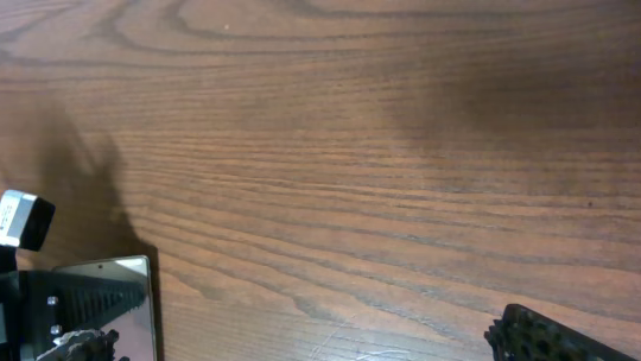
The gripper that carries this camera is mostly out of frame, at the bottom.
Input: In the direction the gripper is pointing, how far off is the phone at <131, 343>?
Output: ~17.9 cm.
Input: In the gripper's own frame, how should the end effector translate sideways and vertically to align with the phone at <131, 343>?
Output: Left: 13.7 cm, down: 16.8 cm.
